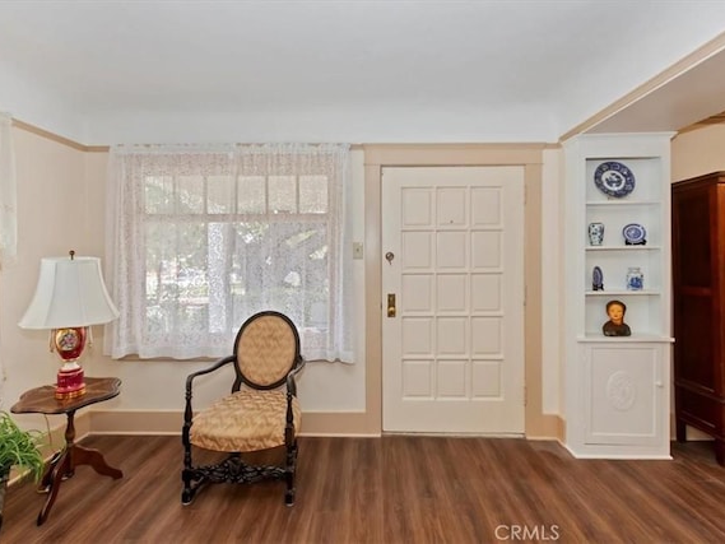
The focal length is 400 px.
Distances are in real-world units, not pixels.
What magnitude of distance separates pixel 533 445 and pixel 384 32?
297 centimetres

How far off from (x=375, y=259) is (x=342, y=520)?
1.77 m

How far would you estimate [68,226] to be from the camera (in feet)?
10.2

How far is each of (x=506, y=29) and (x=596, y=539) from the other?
8.59 feet

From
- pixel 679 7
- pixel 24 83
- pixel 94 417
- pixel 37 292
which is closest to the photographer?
pixel 679 7

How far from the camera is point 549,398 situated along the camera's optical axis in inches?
125

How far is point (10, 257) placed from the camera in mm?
2444

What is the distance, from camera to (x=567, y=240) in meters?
3.00

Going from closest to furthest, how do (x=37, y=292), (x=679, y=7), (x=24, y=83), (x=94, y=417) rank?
(x=679, y=7) < (x=37, y=292) < (x=24, y=83) < (x=94, y=417)

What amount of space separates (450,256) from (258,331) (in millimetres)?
1578

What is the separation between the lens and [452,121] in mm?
3153

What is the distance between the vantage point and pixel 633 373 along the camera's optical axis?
286 cm

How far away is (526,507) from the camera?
2.26 meters

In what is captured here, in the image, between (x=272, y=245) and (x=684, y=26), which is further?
(x=272, y=245)

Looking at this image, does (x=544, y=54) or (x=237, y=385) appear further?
(x=237, y=385)

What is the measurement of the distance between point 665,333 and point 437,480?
190 centimetres

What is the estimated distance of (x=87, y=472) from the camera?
8.82 feet

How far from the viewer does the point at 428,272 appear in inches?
126

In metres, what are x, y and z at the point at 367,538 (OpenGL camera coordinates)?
(0.03, -1.33, -2.02)

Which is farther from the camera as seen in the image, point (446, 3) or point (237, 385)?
point (237, 385)

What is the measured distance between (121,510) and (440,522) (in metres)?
1.77

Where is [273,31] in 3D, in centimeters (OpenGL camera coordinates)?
(-46, 125, -210)

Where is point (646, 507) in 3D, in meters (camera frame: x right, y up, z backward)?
(1.60, -1.33, -2.27)
